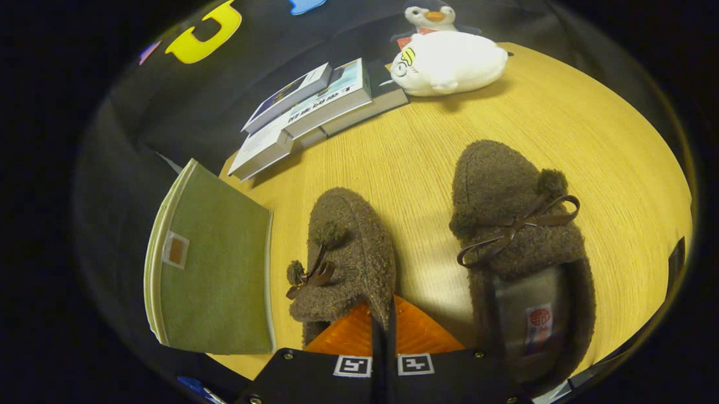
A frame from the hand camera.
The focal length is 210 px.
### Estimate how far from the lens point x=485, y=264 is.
10.7 centimetres

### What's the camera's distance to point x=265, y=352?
19.6 centimetres

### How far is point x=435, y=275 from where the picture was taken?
17.6 centimetres

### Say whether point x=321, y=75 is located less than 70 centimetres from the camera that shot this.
yes

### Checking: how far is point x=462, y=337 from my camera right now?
13.0 centimetres

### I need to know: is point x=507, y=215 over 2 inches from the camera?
yes

